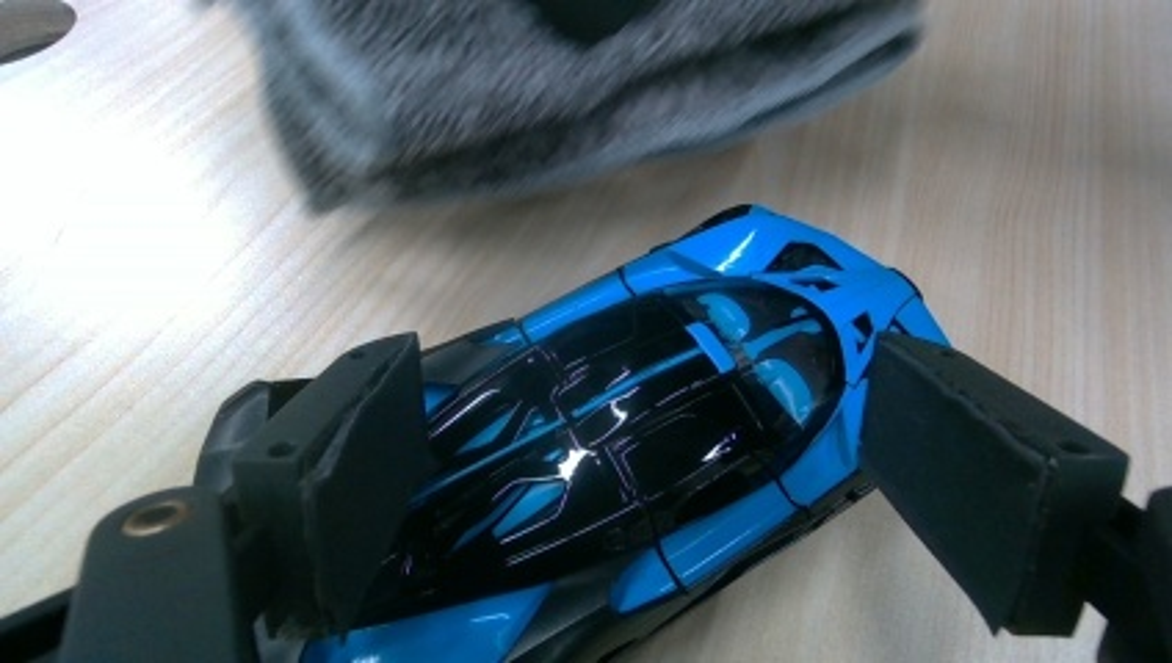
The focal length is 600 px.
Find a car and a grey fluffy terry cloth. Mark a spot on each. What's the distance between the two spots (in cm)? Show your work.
Car: pixel (645, 412), depth ~ 10.5 cm
Grey fluffy terry cloth: pixel (440, 100), depth ~ 12.1 cm
Offset in the image plane ~ 7.3 cm
Depth offset = 12.1 - 10.5 = 1.6 cm
Distance = sqrt(offset in the image plane**2 + depth offset**2) = sqrt(7.3**2 + 1.6**2) = 7.5 cm
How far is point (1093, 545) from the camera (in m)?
0.060
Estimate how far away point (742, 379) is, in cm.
11.0
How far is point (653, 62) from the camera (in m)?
0.134
